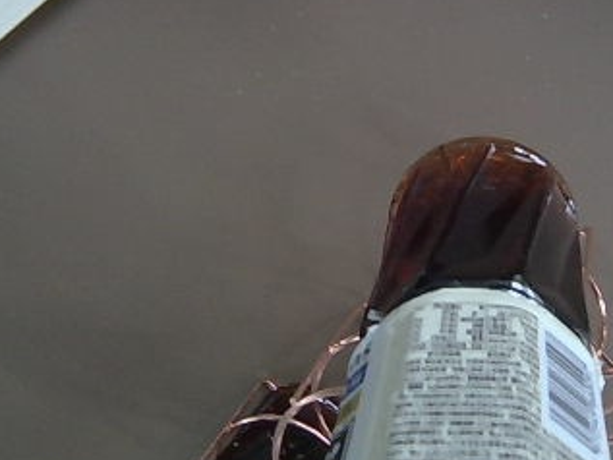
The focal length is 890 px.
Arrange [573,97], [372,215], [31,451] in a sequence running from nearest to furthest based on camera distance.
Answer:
[573,97] < [372,215] < [31,451]

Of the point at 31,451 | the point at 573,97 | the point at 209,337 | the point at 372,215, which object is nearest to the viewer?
the point at 573,97

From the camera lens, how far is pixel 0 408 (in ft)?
1.93

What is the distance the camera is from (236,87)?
47.5cm

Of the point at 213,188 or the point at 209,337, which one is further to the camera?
the point at 209,337

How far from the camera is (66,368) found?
1.869ft

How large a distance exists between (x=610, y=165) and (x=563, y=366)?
0.29m

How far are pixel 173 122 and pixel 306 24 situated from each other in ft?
0.30

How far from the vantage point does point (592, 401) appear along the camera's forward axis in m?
0.21

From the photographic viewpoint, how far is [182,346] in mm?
556

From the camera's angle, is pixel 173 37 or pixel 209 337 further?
pixel 209 337

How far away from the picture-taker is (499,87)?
1.512ft

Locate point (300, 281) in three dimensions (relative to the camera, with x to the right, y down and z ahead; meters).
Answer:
(-0.003, 0.030, 0.527)

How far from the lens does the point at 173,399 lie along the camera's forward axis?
0.57 metres

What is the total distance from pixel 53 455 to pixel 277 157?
0.856 ft

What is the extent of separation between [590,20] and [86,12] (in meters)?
0.26

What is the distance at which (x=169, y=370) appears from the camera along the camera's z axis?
1.851 ft

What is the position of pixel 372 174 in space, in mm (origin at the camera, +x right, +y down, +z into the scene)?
(36, -30, 491)

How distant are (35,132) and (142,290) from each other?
11.1 cm

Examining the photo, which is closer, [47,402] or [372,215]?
[372,215]

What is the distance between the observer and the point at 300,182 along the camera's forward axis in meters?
0.50

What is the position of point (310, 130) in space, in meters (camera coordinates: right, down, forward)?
(0.002, -0.054, 0.482)

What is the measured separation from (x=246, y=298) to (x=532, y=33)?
0.23 metres
